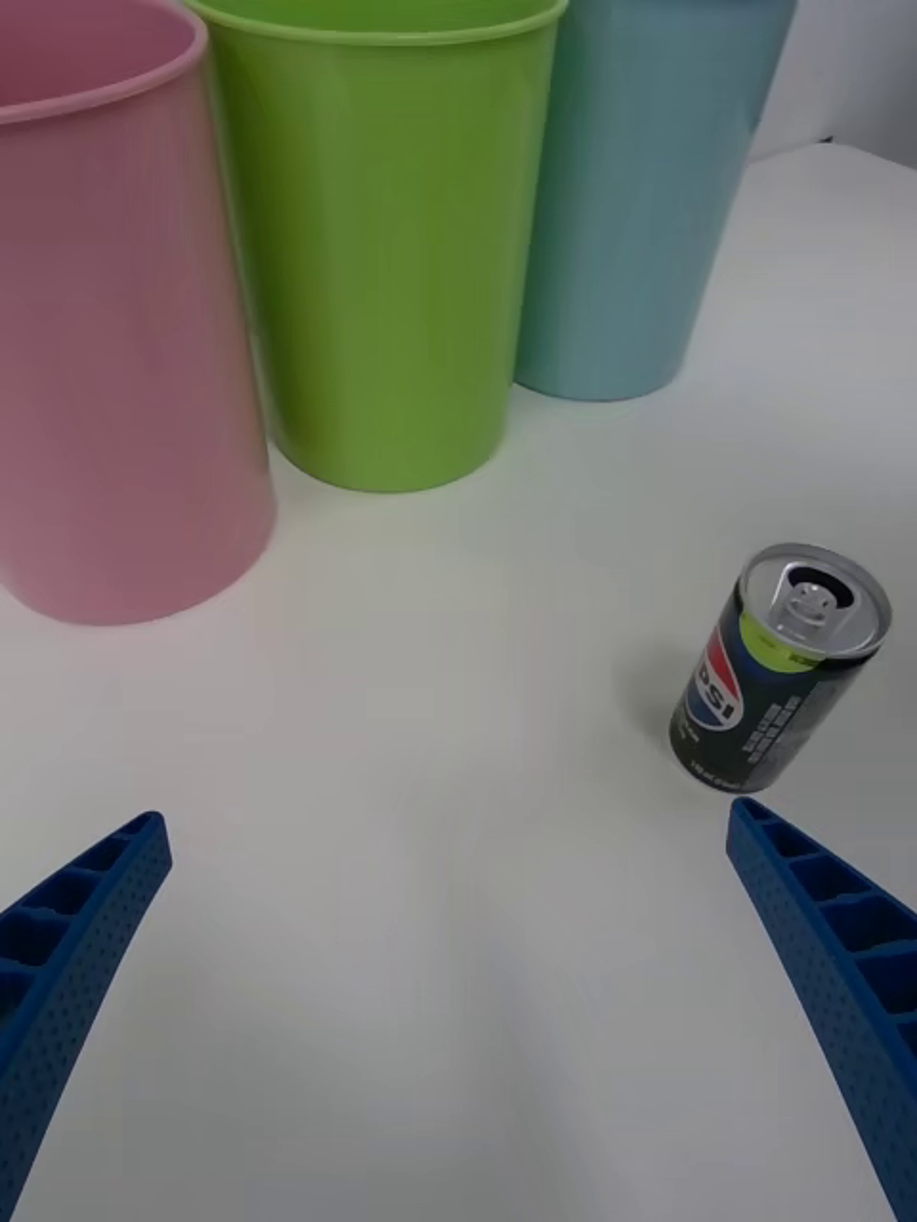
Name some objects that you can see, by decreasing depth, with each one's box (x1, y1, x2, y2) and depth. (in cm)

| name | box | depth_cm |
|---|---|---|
| blue plastic bin | [516, 0, 795, 401] | 36.7 |
| pink plastic bin | [0, 0, 275, 624] | 31.4 |
| green plastic bin | [191, 0, 565, 491] | 29.8 |
| black pepsi can | [671, 544, 892, 794] | 25.3 |

